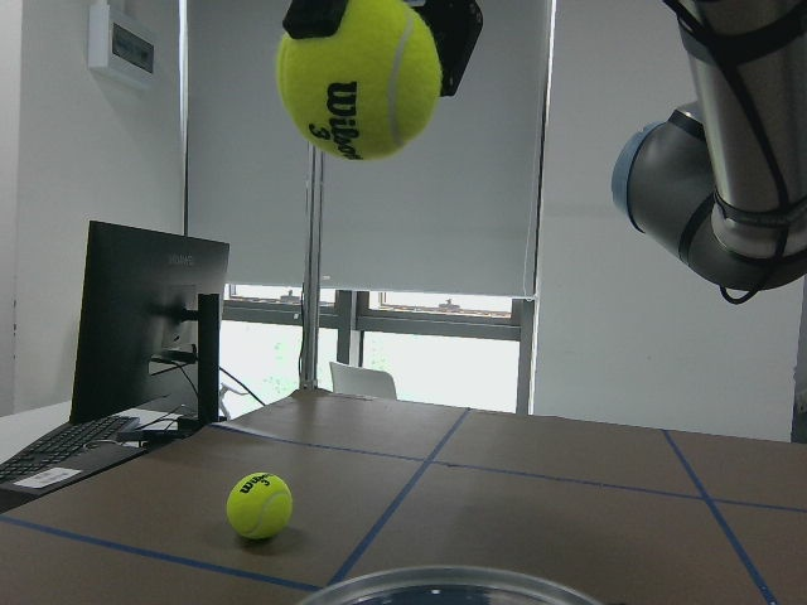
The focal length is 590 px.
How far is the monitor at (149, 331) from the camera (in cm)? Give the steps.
Actual size ≈ 31.7 cm
Edges: (144, 406), (156, 232)
Apparent size = √((156 − 144)² + (406 − 232)²) = 174 px
Distance = focal length × actual size ÷ apparent size = 590 × 31.7 ÷ 174 = 107.5 cm
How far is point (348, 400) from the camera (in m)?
1.30
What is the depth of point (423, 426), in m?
1.11
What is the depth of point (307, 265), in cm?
136.8
